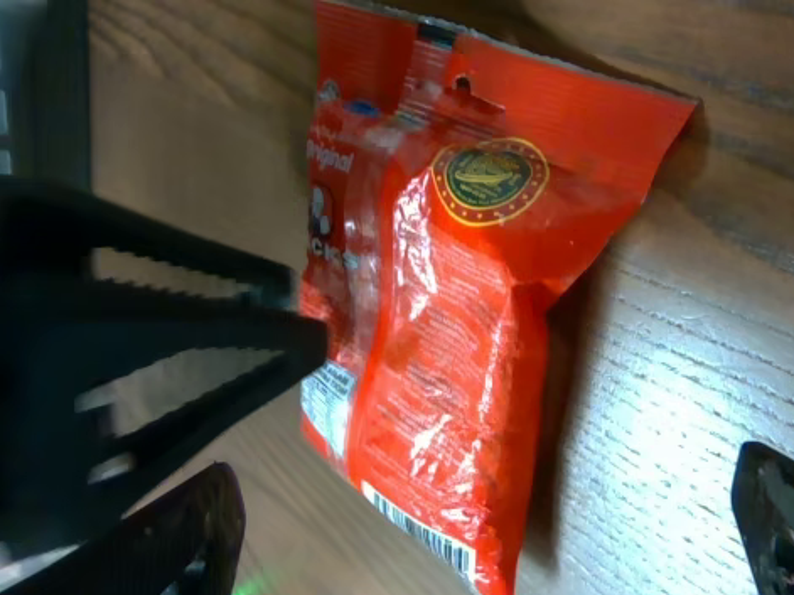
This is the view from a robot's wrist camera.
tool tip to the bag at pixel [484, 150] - 8cm
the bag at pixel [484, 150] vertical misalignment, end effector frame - 5cm up
